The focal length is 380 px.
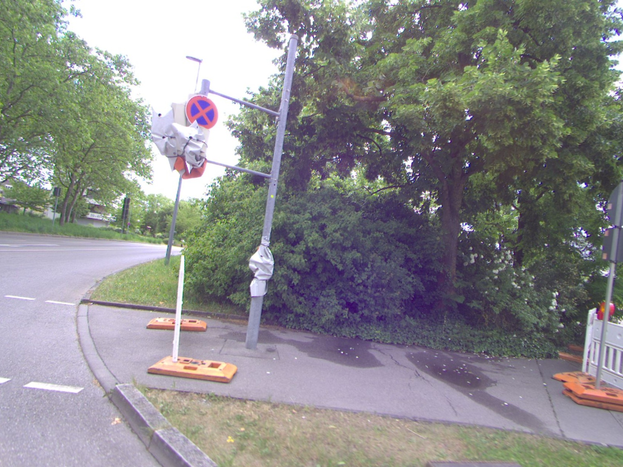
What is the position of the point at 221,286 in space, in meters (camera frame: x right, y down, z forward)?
(-1.81, 1.03, 7.82)

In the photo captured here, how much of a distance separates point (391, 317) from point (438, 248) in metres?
1.84

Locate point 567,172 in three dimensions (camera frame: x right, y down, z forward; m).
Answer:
(4.87, -1.12, 7.19)

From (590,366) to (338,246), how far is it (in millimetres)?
5660

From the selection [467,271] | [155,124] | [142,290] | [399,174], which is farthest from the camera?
[399,174]

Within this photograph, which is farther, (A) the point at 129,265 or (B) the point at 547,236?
(A) the point at 129,265

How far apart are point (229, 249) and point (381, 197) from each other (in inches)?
208

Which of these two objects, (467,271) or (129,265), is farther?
(129,265)

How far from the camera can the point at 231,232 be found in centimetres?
801

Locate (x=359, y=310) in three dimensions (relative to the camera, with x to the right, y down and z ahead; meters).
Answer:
(1.01, 1.54, 7.90)

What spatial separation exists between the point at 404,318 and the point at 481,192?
5316 millimetres

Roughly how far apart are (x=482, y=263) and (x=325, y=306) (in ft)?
17.0

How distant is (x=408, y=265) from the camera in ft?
30.2

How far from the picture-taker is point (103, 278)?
9782 millimetres

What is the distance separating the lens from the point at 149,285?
925cm

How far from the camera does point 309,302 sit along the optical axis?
24.8 ft

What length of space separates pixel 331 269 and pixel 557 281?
20.3 ft

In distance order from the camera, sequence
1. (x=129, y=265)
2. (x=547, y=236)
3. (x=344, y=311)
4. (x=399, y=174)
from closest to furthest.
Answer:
(x=344, y=311)
(x=399, y=174)
(x=547, y=236)
(x=129, y=265)

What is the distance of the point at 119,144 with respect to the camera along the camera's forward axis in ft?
106

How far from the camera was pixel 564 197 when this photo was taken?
9.87m

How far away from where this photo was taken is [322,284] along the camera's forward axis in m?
8.22

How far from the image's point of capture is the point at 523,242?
10.9m

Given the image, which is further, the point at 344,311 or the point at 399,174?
the point at 399,174
